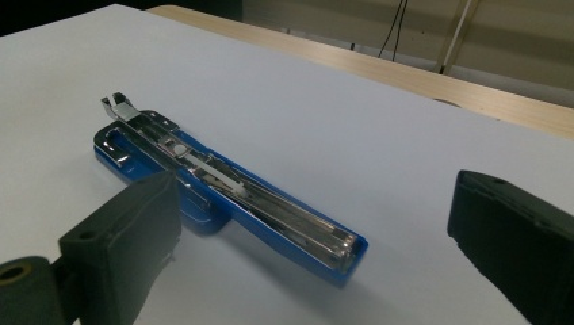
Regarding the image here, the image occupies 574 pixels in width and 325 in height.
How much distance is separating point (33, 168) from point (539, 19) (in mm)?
1440

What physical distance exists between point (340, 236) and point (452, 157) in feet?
0.477

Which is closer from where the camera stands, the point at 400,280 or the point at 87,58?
the point at 400,280

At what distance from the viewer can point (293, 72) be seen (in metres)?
0.325

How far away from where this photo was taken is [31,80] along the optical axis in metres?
0.316

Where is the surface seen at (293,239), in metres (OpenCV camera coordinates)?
(0.003, 0.036, 0.138)

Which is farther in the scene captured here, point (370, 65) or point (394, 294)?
point (370, 65)

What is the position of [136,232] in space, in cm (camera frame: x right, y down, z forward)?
(-3.3, 1.6, 6.5)

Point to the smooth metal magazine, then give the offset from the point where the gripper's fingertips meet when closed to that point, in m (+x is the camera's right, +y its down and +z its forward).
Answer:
(271, 203), offset (-0.017, 0.015, 0.042)

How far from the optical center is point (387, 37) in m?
1.273

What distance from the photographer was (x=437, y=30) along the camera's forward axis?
1.188m

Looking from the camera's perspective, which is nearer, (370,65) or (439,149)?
(439,149)

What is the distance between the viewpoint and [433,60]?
1.263 meters

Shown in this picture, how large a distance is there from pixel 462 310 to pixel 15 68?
0.478 m

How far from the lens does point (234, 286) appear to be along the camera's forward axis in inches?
6.15

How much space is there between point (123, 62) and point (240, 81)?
0.491 feet

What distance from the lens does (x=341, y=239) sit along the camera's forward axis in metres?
0.133

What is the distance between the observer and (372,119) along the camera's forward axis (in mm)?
262
